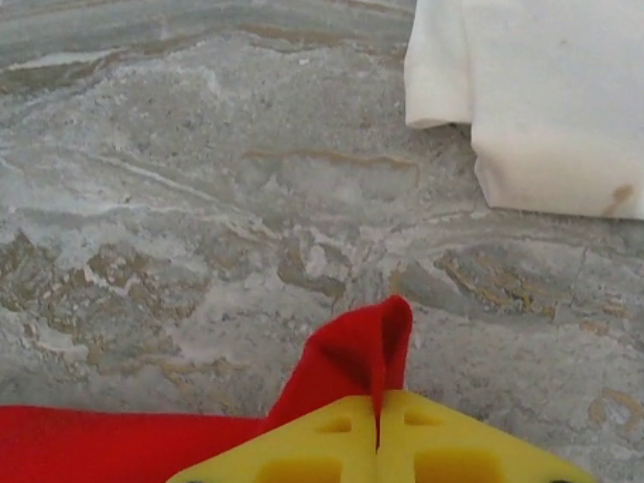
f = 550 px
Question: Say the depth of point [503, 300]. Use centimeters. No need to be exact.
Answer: around 17 centimeters

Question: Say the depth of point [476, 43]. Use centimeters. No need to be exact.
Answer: around 19 centimeters

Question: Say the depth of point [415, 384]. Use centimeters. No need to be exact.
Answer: around 17 centimeters

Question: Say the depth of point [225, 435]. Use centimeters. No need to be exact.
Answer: around 17 centimeters

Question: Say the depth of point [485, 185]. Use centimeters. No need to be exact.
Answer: around 18 centimeters

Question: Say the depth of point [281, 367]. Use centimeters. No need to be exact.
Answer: around 18 centimeters

